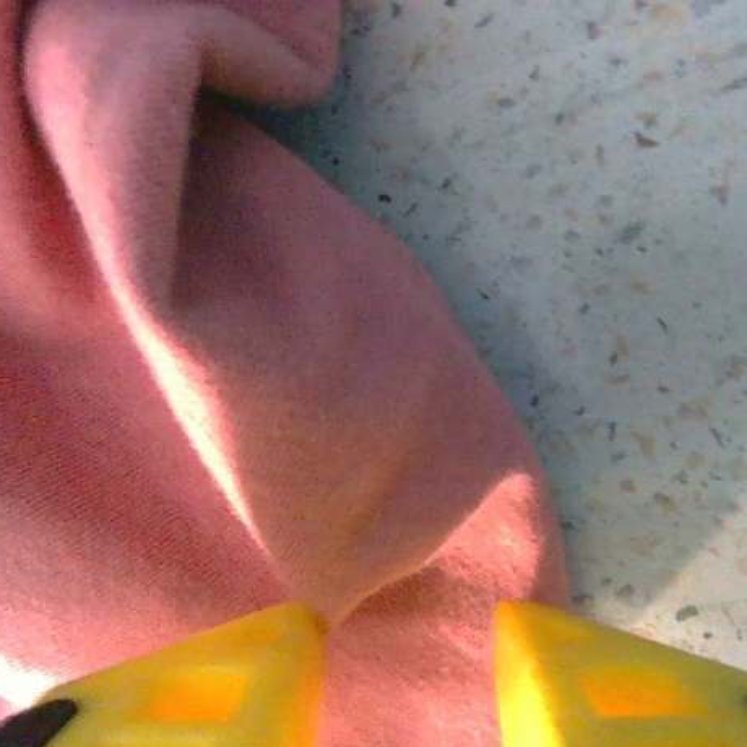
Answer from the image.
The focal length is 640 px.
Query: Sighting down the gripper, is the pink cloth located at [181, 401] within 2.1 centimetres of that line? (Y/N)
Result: N
